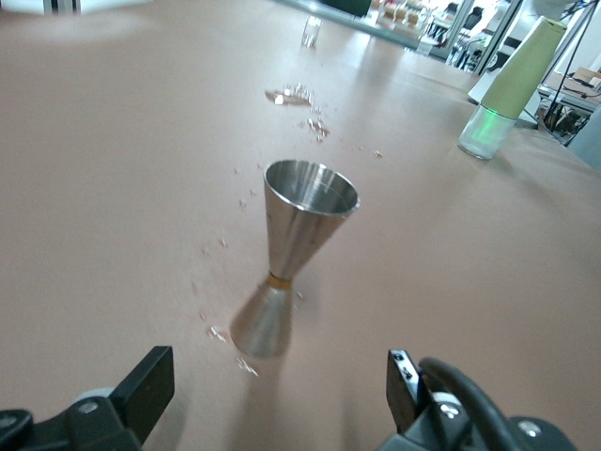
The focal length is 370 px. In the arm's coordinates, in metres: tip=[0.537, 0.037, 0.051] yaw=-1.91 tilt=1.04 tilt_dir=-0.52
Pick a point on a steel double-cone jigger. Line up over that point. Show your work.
Steel double-cone jigger: at (298, 244)
Going straight down, the gripper lands at: (256, 422)
Error right in the image ≈ -0.003 m
Error up in the image ≈ 0.040 m
Image right, in the arm's axes = (cos(yaw), sin(yaw)) = (cos(-1.91), sin(-1.91)) = (-0.333, -0.943)
Image up, in the arm's axes = (-sin(yaw), cos(yaw)) = (0.943, -0.333)
Move = error right * image right + error up * image up = -0.003 * (-0.333, -0.943) + 0.040 * (0.943, -0.333) = (0.039, -0.010) m
Target = tip + move = (0.537, 0.037) + (0.039, -0.010) = (0.576, 0.027) m
Distance to move = sqrt(0.039^2 + (-0.010)^2) = 0.040 m
Lined up to begin with (within 0.02 m)? 0.040 >= 0.02, so no
